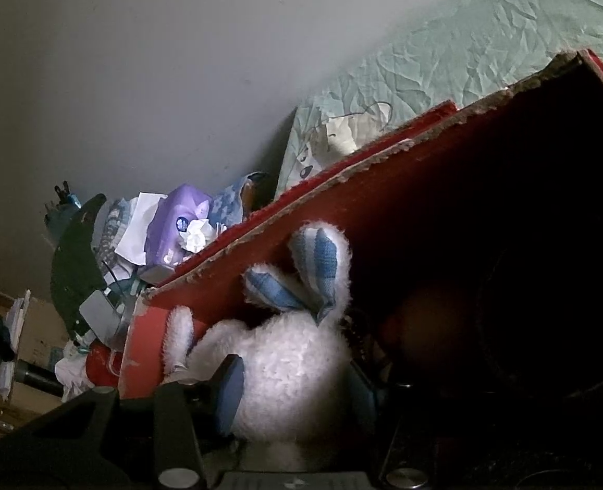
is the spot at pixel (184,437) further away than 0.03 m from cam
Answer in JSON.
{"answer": true}
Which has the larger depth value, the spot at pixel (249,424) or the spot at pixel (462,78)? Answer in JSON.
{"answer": "spot at pixel (462,78)"}
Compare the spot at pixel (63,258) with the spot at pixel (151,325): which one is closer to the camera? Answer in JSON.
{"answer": "spot at pixel (151,325)"}
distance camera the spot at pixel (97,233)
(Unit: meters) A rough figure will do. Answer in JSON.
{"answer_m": 0.60}
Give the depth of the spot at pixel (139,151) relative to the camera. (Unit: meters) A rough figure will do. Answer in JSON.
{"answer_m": 0.66}
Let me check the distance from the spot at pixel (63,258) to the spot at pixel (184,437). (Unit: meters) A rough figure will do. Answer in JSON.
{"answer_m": 0.68}
